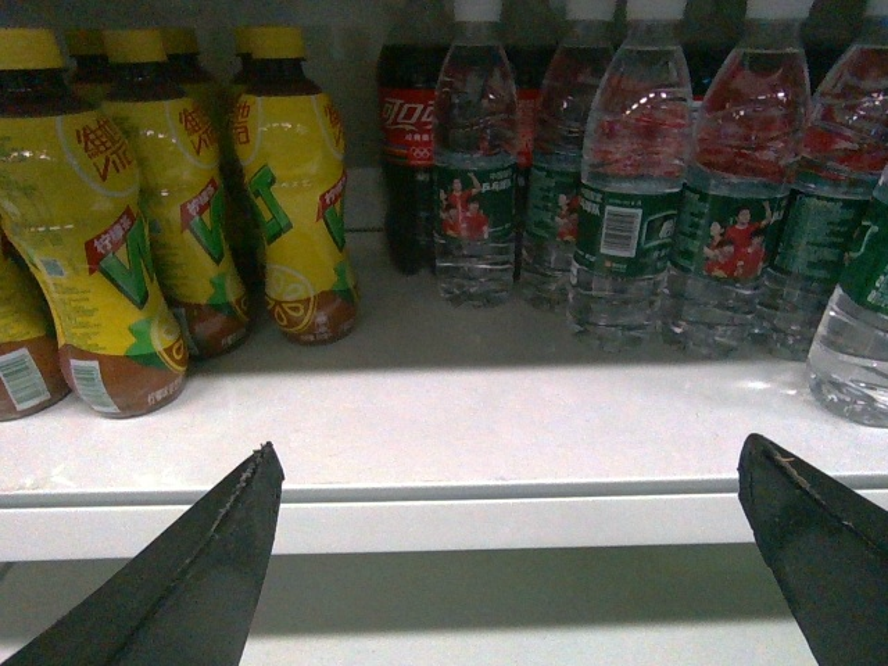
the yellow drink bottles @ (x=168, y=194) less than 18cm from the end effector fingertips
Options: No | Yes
No
